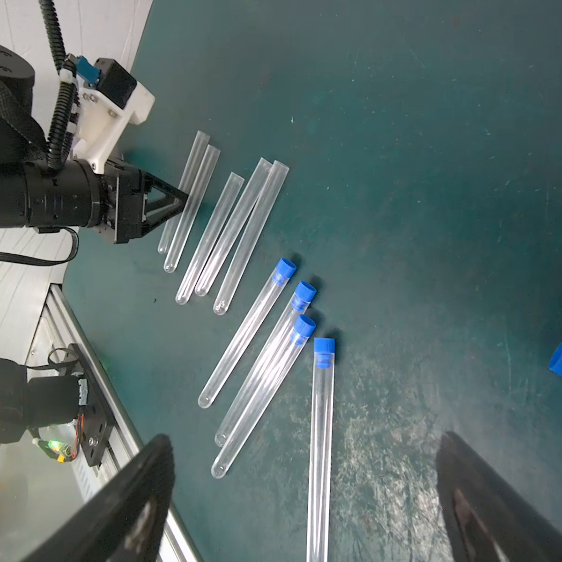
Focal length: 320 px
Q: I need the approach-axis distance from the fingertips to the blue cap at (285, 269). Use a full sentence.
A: The remaining forward travel before the fingers are even with the blue cap at (285, 269) is 18.0 cm.
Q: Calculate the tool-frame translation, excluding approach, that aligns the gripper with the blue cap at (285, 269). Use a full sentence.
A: To line the gripper up with the blue cap at (285, 269) in its own frame, it should move 1.3 cm left and 2.9 cm down.
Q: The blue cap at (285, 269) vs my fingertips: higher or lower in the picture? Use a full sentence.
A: In the picture, the blue cap at (285, 269) appears higher than the fingertips.
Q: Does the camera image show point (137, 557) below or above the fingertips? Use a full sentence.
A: Point (137, 557) appears below the fingertips in the camera image.
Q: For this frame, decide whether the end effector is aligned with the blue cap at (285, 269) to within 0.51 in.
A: no
